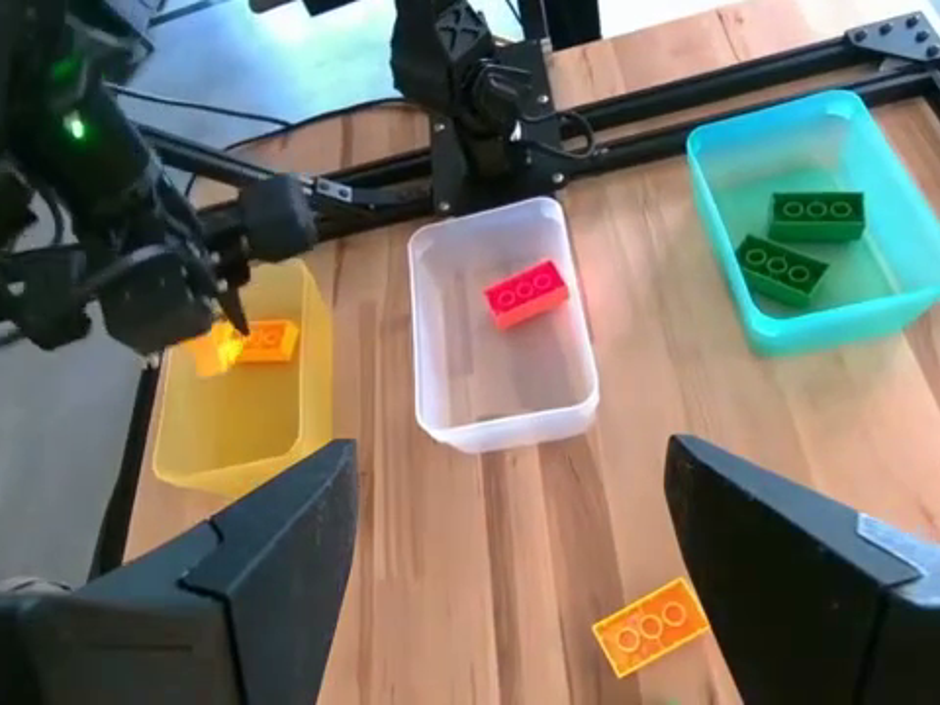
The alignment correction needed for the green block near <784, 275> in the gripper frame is 9.2 inches right and 2.1 inches down.
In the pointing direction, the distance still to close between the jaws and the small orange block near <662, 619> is 8.1 inches.
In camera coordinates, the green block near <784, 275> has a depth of 18.6 inches.
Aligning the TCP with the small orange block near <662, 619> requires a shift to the right.
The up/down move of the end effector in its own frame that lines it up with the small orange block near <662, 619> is 9.0 inches down.
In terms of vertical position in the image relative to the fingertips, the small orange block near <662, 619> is further down.
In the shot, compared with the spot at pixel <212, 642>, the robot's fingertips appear higher.
